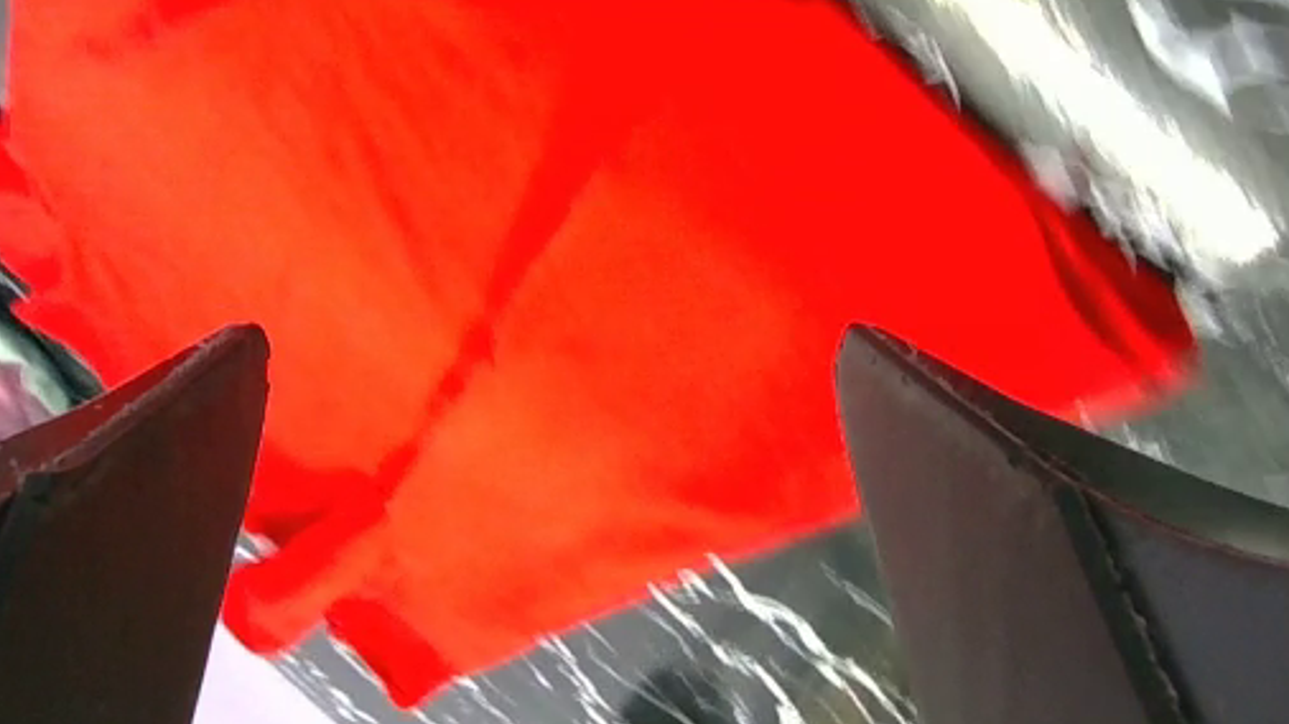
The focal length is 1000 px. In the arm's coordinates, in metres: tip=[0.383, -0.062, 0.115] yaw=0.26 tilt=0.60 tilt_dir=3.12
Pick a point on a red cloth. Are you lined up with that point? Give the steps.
Red cloth: at (416, 72)
Where the gripper would land, going straight down: (817, 40)
Gap right in the image ≈ -0.117 m
Gap up in the image ≈ -0.048 m
Image right, in the arm's axes = (cos(yaw), sin(yaw)) = (cos(0.26), sin(0.26)) = (0.966, 0.257)
Image up, in the arm's axes = (-sin(yaw), cos(yaw)) = (-0.257, 0.966)
Move = gap right · image right + gap up · image up = -0.117 · (0.966, 0.257) + (-0.048) · (-0.257, 0.966) = (-0.101, -0.076) m
New position = tip + move = (0.383, -0.062) + (-0.101, -0.076) = (0.282, -0.138) m
Distance to move = √((-0.101)² + (-0.076)²) = 0.126 m
Lined up (within 0.02 m)? 0.126 ≥ 0.02, so no
